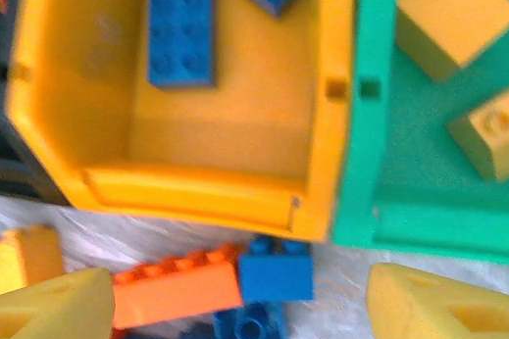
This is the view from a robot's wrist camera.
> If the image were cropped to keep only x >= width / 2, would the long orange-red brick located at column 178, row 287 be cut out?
yes
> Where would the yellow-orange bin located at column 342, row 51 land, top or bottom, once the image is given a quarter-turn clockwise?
bottom
